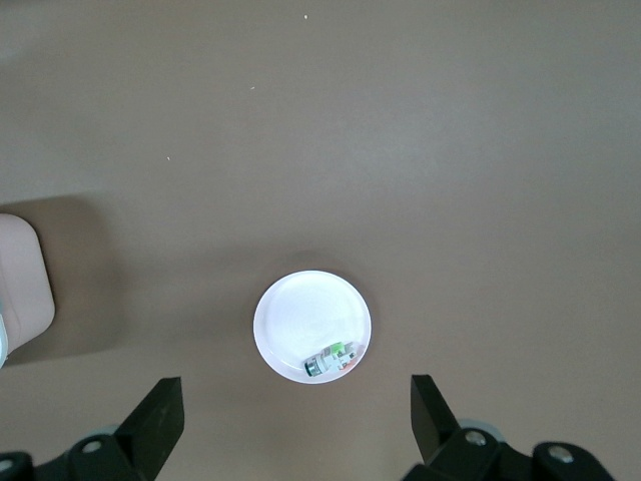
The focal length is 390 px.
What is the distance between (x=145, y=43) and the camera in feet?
1.874

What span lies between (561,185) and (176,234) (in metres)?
0.600

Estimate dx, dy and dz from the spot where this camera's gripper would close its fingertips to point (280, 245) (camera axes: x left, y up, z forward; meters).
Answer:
(0.055, 0.055, 0.443)

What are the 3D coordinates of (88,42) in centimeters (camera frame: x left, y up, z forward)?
(34.9, 29.7, 57.2)

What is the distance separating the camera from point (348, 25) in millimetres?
564

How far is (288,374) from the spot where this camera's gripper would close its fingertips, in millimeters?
481

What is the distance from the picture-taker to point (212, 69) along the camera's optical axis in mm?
575

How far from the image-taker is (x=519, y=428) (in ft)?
2.098

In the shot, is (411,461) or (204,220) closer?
(204,220)

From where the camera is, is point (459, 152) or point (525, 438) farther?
point (525, 438)

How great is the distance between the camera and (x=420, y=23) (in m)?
0.562

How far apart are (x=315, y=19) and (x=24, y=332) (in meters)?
0.608

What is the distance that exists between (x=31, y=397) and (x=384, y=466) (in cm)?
60.4

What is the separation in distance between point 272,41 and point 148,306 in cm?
45.3

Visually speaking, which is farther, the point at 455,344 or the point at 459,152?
the point at 455,344

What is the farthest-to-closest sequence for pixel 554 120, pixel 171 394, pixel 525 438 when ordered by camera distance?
pixel 525 438, pixel 554 120, pixel 171 394

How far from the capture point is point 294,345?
62.3 cm

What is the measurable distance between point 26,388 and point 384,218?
65.5cm

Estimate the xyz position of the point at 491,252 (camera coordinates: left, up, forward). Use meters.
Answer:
(-0.263, -0.016, 0.604)

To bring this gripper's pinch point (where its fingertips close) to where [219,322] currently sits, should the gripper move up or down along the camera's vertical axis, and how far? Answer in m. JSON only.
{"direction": "down", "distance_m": 0.069}

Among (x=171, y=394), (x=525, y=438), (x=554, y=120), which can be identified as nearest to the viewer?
(x=171, y=394)

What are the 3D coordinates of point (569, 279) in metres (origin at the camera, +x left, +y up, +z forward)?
(-0.389, -0.058, 0.607)

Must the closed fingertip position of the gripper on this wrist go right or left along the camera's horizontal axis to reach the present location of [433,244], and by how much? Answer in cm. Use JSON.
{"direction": "right", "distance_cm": 18.2}

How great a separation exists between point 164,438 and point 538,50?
26.33 inches

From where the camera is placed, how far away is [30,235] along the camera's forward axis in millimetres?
584

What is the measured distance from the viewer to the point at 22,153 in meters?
0.594

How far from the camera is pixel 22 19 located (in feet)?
1.868
